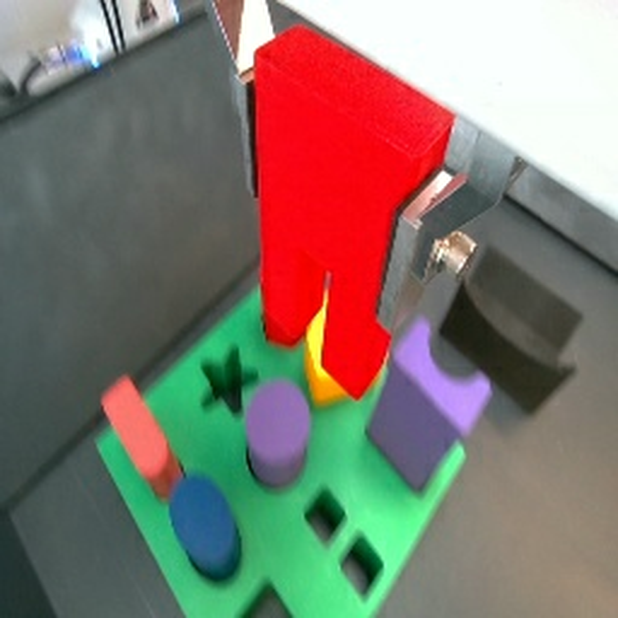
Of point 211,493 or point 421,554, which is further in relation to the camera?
point 421,554

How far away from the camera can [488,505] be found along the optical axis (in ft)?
1.190

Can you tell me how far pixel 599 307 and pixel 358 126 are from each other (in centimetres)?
51.4

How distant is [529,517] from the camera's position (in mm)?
359

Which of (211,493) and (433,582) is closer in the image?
(211,493)

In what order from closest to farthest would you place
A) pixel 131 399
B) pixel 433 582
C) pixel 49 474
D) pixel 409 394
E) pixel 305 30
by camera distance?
pixel 305 30 → pixel 409 394 → pixel 131 399 → pixel 433 582 → pixel 49 474

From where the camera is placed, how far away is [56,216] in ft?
1.149

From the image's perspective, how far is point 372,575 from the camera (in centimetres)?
32.5

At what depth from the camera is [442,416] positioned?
24.3 centimetres

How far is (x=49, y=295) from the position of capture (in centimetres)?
34.9

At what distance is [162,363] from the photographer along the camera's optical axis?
414 millimetres

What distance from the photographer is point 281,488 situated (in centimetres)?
31.1

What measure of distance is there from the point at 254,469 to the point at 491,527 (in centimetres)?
22.9

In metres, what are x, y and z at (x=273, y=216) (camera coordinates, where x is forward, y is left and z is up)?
(0.161, 0.012, 0.030)

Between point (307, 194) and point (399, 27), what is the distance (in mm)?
69

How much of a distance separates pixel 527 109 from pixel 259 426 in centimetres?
24.7

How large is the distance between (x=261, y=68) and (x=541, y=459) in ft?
1.334

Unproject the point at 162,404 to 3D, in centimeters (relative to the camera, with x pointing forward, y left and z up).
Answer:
(34.1, 12.5, -6.3)

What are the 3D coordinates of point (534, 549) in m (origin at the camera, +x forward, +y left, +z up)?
(0.347, -0.216, -0.165)

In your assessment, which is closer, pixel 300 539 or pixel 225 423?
pixel 300 539

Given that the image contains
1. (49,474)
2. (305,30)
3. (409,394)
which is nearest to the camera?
(305,30)

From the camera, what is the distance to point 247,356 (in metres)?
0.366

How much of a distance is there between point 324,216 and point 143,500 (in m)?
0.257
